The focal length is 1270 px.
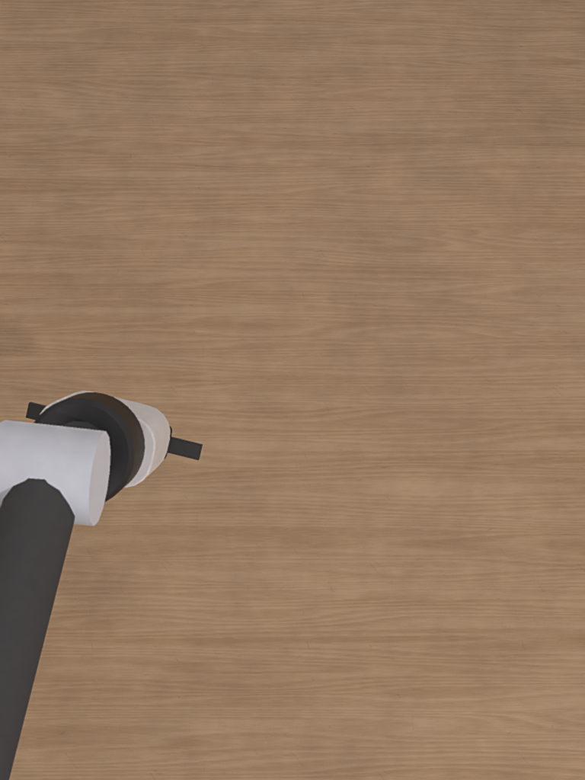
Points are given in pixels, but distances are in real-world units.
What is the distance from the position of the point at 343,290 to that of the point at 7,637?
0.63 meters

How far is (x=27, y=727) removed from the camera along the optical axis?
0.97 metres

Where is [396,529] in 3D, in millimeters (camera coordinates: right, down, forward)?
(87, 116, 1064)

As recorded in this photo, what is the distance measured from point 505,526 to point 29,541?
515 millimetres

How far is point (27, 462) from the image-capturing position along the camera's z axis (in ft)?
2.25

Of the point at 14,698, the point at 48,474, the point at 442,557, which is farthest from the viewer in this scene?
the point at 442,557

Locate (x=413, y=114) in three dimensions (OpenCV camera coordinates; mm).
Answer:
(126, -285, 1313)

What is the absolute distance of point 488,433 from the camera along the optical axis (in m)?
1.11

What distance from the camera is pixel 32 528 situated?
2.184 ft

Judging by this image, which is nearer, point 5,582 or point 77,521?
point 5,582

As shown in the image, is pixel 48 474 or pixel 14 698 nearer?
pixel 14 698

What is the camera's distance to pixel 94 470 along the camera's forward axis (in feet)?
2.27

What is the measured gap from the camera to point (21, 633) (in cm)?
63.4

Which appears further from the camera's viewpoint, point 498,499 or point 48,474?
point 498,499

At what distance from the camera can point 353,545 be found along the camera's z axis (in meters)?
1.05

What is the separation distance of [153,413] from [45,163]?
0.50m

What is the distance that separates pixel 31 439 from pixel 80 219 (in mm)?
578

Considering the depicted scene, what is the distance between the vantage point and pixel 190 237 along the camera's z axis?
1224 millimetres

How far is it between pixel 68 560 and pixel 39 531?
387 millimetres

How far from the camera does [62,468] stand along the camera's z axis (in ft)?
2.25

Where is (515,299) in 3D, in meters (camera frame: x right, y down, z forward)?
(0.209, -0.085, 1.190)

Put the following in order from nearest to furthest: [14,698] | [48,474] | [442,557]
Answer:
[14,698]
[48,474]
[442,557]
